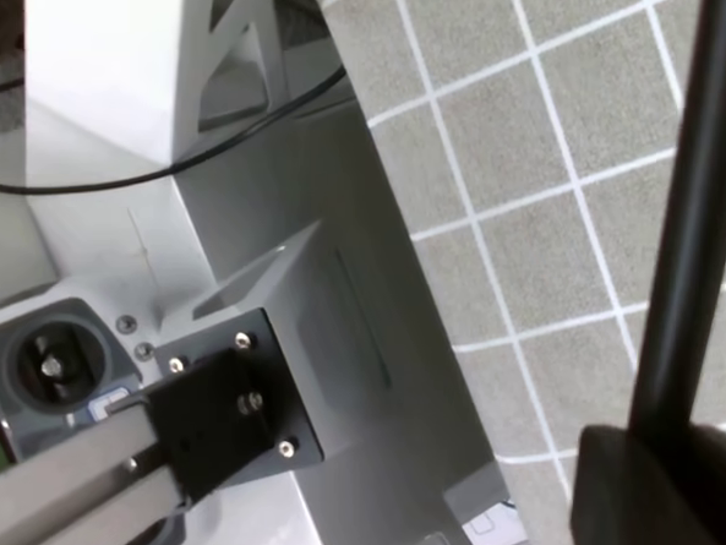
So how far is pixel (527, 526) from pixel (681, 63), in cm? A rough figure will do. 19 centimeters
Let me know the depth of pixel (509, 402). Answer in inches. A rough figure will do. 12 inches
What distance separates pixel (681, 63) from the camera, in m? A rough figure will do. 0.25 meters
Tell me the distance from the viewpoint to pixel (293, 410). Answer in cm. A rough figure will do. 33 centimeters
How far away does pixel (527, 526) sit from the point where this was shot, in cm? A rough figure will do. 31 centimeters
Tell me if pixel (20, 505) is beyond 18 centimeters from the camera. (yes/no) yes
